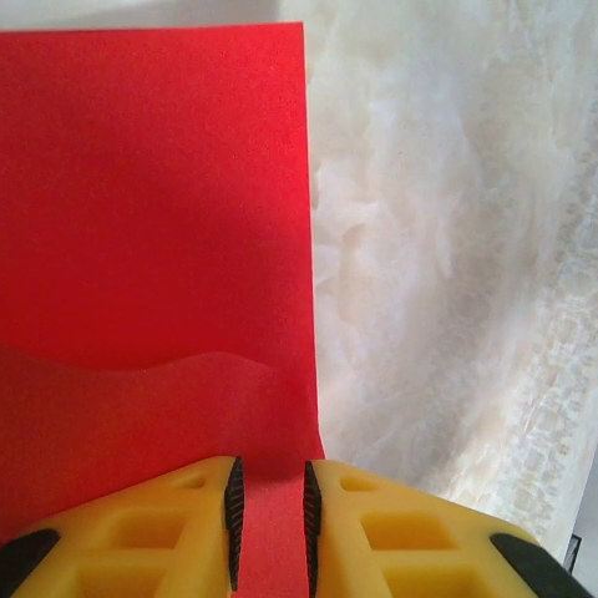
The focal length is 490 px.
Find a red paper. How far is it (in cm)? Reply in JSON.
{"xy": [94, 193], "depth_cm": 6.3}
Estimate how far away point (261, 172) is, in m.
0.08
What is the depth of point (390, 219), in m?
0.12
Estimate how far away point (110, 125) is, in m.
0.06
